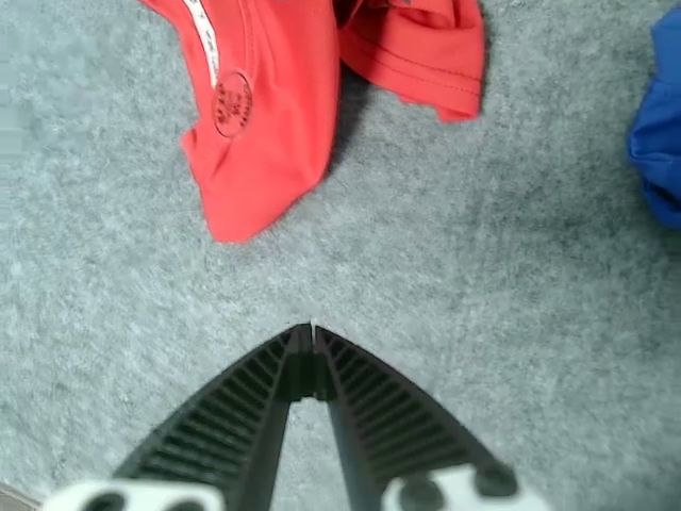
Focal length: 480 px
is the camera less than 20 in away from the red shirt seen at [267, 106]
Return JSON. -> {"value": true}
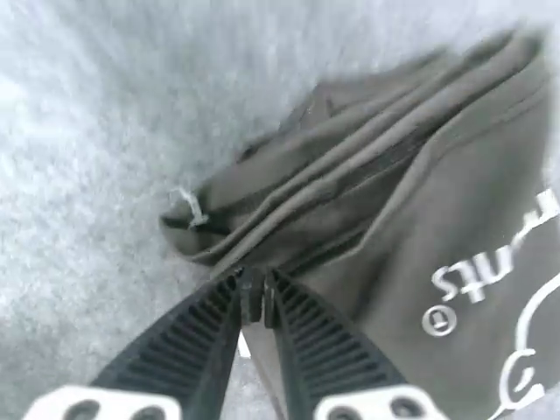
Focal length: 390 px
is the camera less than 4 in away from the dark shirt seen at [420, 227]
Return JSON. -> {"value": false}
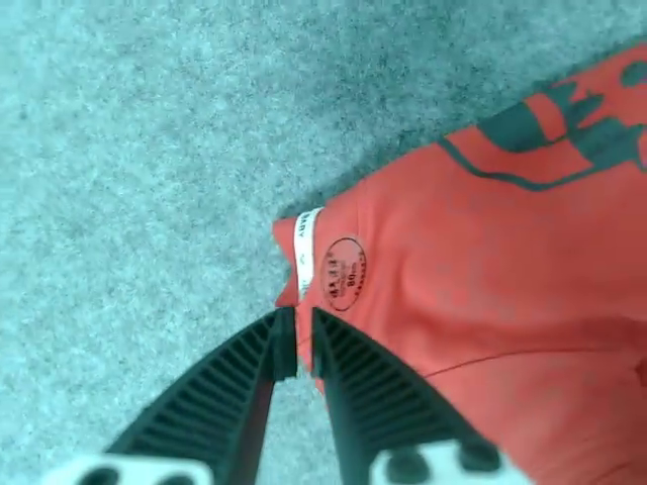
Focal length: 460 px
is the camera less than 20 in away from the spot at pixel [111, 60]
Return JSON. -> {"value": true}
